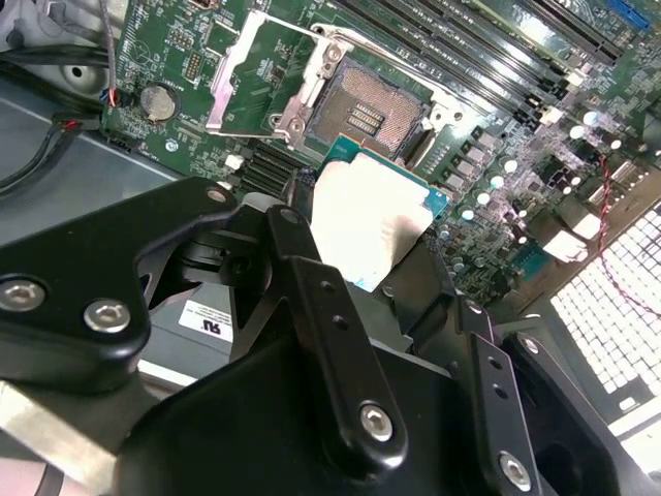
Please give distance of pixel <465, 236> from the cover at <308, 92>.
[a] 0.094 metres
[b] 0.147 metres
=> b
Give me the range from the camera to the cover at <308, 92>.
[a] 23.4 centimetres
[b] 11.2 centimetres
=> a
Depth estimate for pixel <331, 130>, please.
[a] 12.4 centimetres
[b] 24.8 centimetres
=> b
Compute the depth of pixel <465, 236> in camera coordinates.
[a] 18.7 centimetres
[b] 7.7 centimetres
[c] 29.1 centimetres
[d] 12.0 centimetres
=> c
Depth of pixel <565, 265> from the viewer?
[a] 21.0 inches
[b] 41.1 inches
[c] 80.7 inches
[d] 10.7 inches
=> d
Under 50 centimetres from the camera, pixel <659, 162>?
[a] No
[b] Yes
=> b
